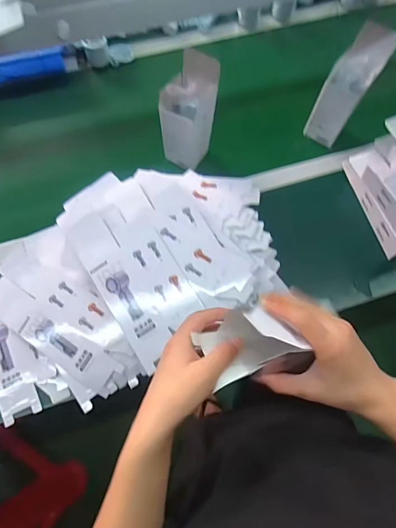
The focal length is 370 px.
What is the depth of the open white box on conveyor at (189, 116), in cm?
71.6
